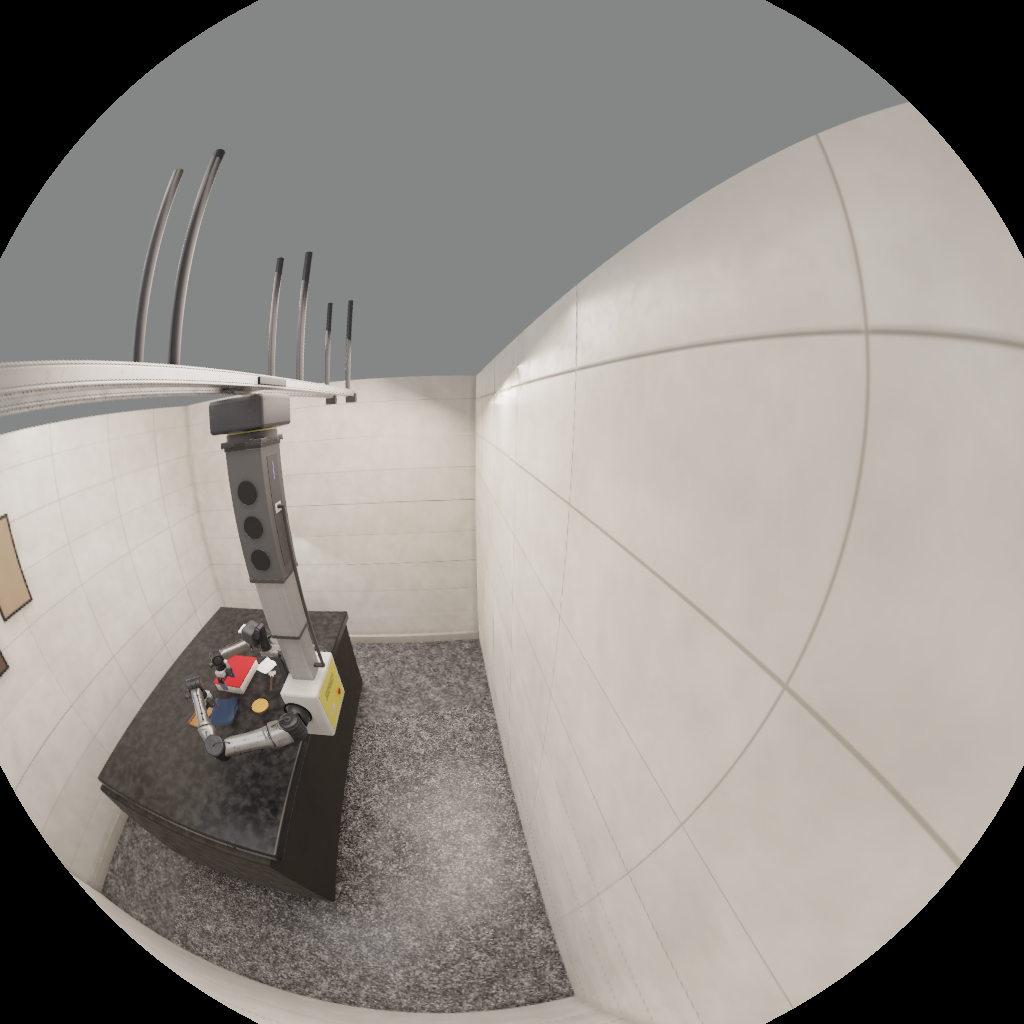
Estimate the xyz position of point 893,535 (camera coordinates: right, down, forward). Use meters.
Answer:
(0.259, 0.016, 0.129)

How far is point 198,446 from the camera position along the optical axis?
2.363 meters

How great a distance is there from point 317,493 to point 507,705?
239.0cm

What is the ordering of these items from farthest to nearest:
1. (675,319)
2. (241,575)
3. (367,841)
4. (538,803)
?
(241,575) > (367,841) > (538,803) > (675,319)

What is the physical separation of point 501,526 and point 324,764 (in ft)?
5.908

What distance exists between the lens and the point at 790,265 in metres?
0.172

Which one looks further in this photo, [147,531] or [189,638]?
[189,638]

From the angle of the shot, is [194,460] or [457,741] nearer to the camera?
[457,741]

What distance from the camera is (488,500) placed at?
220.5cm

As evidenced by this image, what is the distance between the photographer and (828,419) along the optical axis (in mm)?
180

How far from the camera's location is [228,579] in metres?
2.799

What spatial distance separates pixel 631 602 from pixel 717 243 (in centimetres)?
51.1

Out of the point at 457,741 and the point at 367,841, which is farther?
the point at 457,741

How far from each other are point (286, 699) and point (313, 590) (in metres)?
2.266

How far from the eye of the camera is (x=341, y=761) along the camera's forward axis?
1703mm

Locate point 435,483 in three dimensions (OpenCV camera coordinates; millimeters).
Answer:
(-677, -252, 2990)

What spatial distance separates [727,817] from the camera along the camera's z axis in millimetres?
230

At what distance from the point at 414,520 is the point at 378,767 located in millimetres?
2117

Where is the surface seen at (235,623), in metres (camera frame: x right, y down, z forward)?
(-2.161, 0.871, 1.982)

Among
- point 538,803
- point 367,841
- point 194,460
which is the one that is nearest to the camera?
point 538,803

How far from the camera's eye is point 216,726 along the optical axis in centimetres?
110.0

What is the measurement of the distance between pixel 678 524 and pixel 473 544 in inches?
114.46

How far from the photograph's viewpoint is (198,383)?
1.655ft
